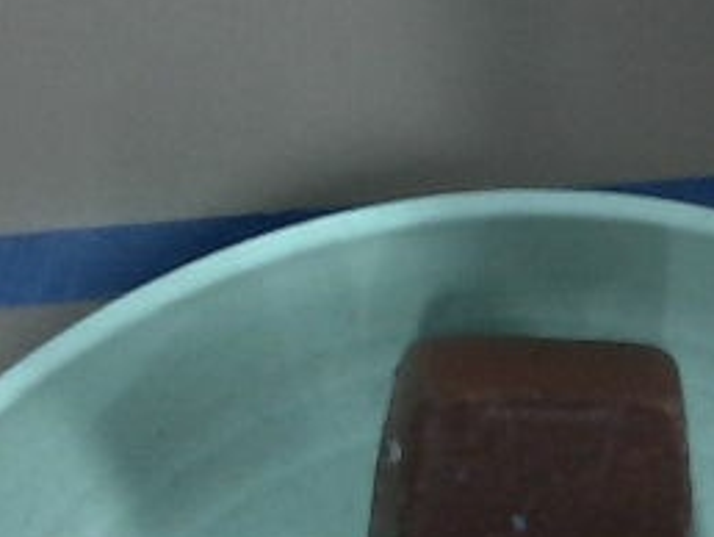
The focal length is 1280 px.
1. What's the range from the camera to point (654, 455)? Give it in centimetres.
13 cm
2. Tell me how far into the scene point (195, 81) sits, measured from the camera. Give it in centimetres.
18 cm
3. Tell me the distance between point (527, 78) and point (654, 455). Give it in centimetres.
6 cm
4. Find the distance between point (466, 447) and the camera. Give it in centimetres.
13 cm
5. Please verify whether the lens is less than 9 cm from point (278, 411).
no
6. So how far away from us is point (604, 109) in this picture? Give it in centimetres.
18 cm
